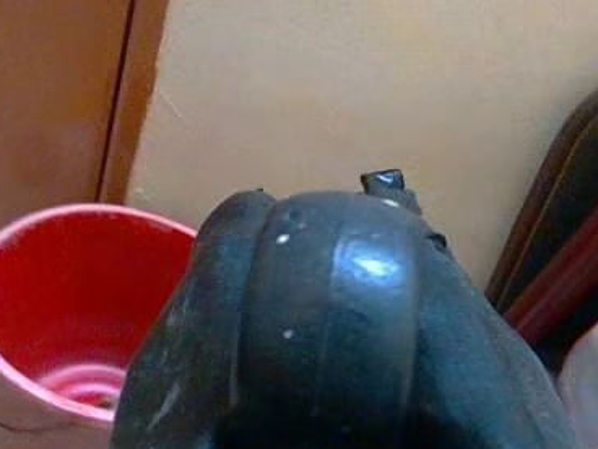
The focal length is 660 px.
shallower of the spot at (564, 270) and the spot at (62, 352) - the spot at (564, 270)
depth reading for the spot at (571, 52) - 25.5in
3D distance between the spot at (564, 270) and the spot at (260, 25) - 15.2in
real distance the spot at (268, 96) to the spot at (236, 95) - 1.4in
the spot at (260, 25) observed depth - 26.0in
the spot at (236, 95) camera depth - 28.2in
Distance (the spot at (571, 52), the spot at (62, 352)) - 27.6in
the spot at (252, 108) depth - 28.5in
